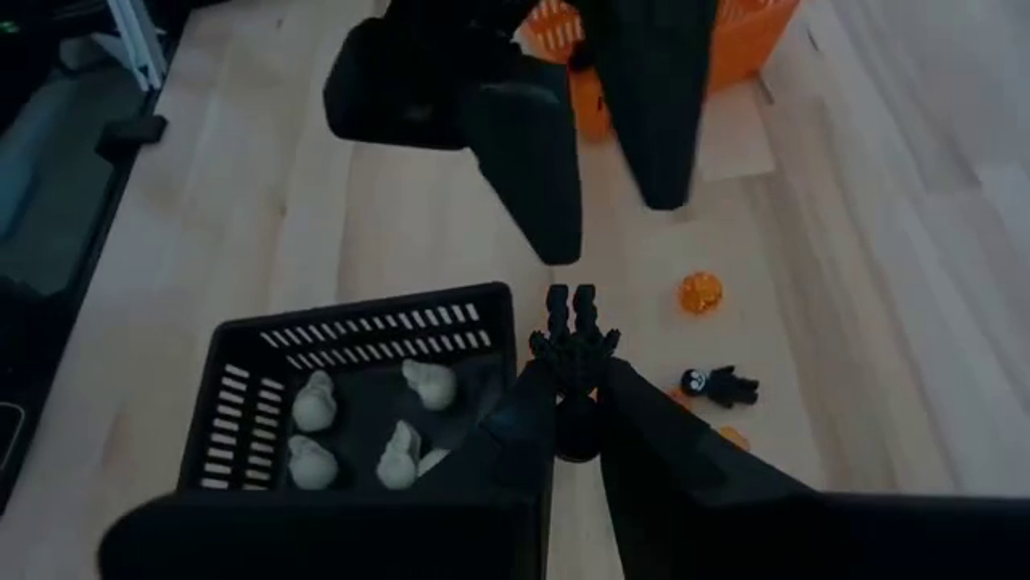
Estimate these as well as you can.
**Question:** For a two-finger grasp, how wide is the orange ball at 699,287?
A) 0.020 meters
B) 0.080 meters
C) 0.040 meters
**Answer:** A)

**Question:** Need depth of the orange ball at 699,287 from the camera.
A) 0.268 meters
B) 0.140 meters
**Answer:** A)

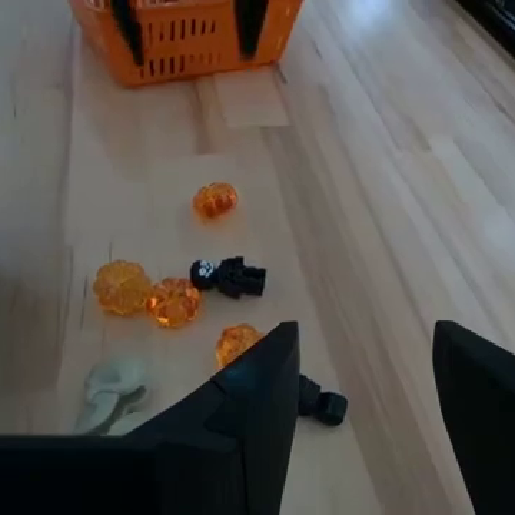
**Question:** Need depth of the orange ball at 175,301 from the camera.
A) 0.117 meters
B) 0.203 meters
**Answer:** B)

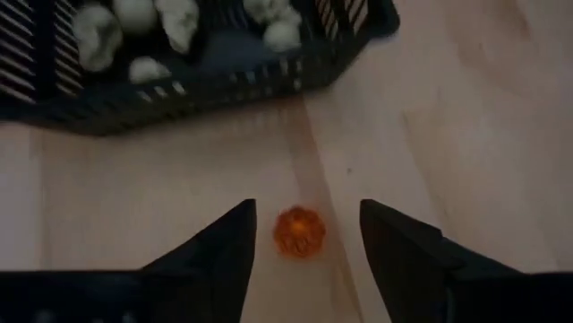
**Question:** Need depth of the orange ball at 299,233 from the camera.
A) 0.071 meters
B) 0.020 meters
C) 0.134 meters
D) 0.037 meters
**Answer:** C)

